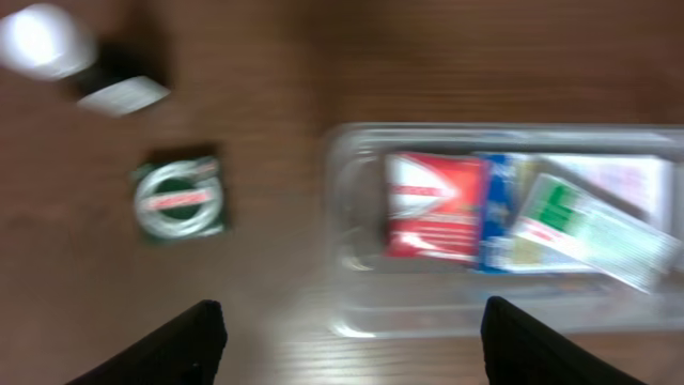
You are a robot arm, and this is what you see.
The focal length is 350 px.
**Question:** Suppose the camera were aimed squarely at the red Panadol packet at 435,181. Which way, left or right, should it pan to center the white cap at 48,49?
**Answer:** left

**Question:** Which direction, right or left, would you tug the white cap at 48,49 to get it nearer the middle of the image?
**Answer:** right

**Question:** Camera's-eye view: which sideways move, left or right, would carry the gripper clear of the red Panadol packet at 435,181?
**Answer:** left

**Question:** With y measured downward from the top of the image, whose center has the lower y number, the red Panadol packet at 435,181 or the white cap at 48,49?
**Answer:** the white cap

